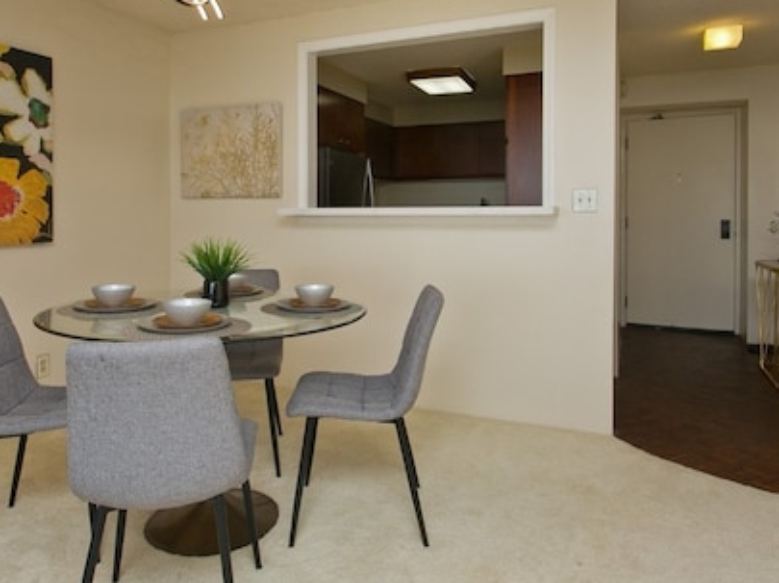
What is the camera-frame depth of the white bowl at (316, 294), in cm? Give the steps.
Edges: (295, 290), (333, 290)
Actual size across the view ≈ 14.4 cm
Apparent size = 333 − 295 = 38 px
Focal length ≈ 610 px
Distance from the camera = focal length × actual size / apparent size = 610 × 14.4 / 38 = 231.2 cm
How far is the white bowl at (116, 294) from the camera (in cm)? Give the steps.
Edges: (92, 295), (134, 293)
Actual size across the view ≈ 15.5 cm
Apparent size = √((134 − 92)² + (295 − 293)²) = 42 px
Distance from the camera = focal length × actual size / apparent size = 610 × 15.5 / 42 = 225.1 cm
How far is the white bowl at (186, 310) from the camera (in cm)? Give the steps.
Edges: (163, 309), (211, 309)
Actual size across the view ≈ 14.8 cm
Apparent size = 211 − 163 = 48 px
Distance from the camera = focal length × actual size / apparent size = 610 × 14.8 / 48 = 188.1 cm
